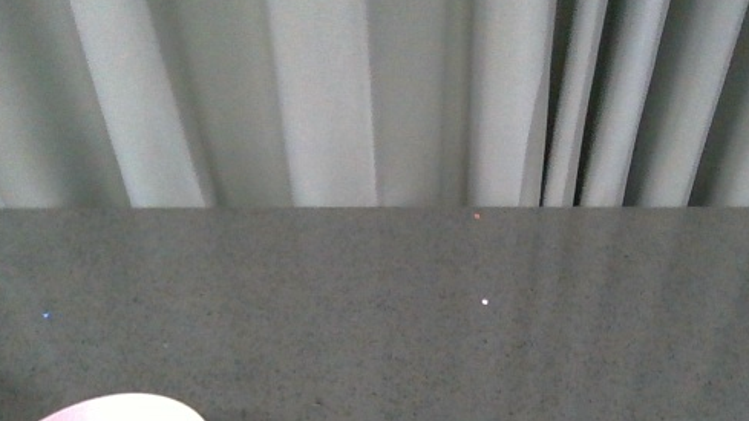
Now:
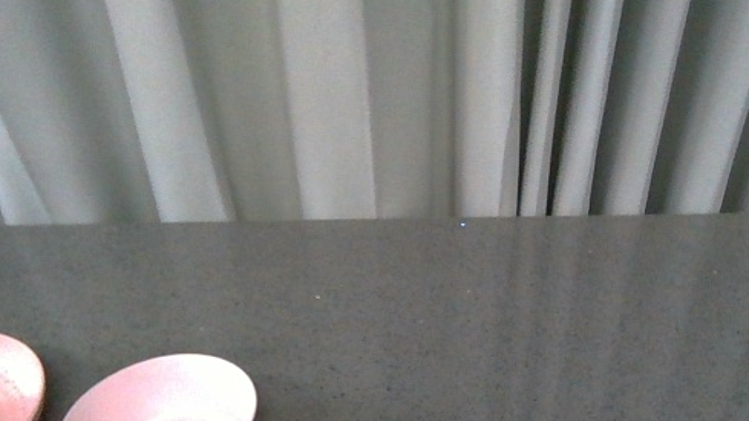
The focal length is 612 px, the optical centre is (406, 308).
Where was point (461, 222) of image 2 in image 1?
[476, 213]
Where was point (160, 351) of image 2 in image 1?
[113, 376]
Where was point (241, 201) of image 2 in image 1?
[223, 184]
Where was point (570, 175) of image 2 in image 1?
[604, 161]
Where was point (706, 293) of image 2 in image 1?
out of view
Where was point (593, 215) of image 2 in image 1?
[628, 206]
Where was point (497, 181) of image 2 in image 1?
[518, 167]
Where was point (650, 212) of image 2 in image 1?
[694, 203]
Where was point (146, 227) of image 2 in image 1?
[112, 212]
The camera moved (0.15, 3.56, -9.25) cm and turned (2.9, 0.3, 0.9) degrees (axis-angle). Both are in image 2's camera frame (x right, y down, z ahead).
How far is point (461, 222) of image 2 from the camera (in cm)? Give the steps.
Match in image 1: (476, 213)
Lens distortion: small
Without the rotation = (476, 213) rotated by (-2.9, -0.3, -0.9) degrees = (471, 243)
Shift in y = 243 - 222 = 21 px
Pixels from centre = 243 - 308 = -65 px
Depth = (focal length * move down - pixels from centre * move ahead) / shift = (612 * 3.56 - (-65) * (-9.25)) / 21 = (2178.72 - 601.25) / 21 = 1577.47 / 21 = 75.1 cm
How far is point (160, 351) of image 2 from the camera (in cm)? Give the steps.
Match in image 1: (113, 376)
Lens distortion: small
Without the rotation = (113, 376) rotated by (-2.9, -0.3, -0.9) degrees = (108, 412)
Shift in y = 412 - 351 = 61 px
Pixels from centre = 412 - 308 = 104 px
Depth = (focal length * move down - pixels from centre * move ahead) / shift = (612 * 3.56 - 104 * (-9.25)) / 61 = (2178.72 - (-962)) / 61 = 3140.72 / 61 = 51.5 cm
